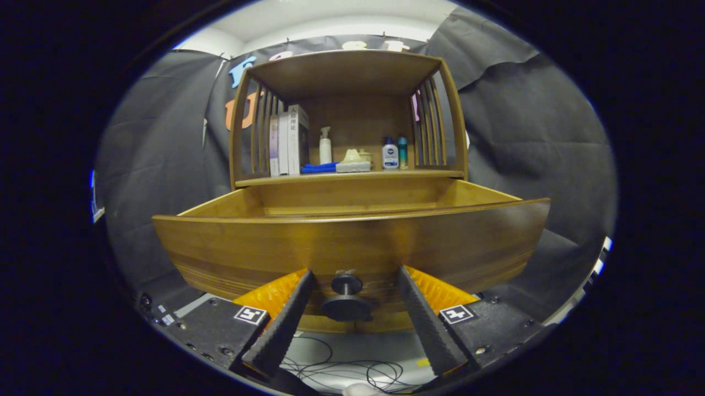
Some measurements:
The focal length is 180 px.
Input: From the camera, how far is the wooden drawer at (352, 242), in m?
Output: About 0.136 meters.
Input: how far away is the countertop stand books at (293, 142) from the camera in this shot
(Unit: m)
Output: About 0.518 meters.
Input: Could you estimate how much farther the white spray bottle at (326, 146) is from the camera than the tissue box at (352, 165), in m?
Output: About 0.273 meters.
